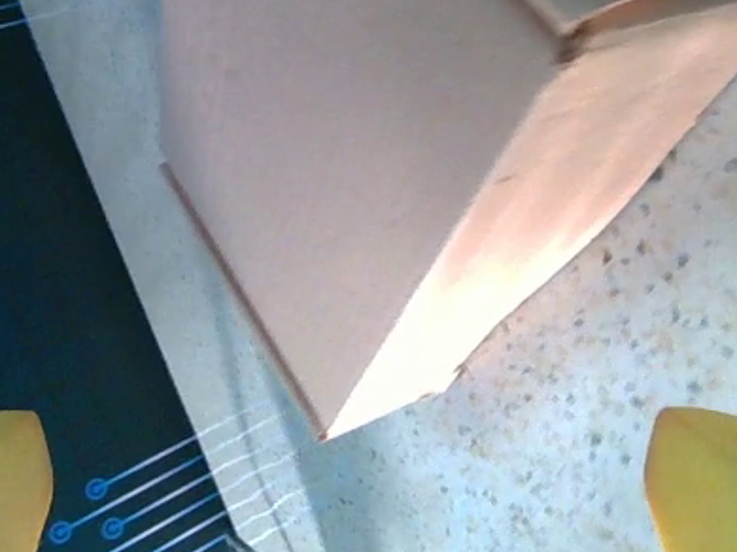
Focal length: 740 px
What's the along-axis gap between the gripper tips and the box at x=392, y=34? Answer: ~3.0 cm.
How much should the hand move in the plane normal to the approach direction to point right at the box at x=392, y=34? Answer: 0.6 cm right; 4.5 cm up.
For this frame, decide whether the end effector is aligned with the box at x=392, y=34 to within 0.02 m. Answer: No.
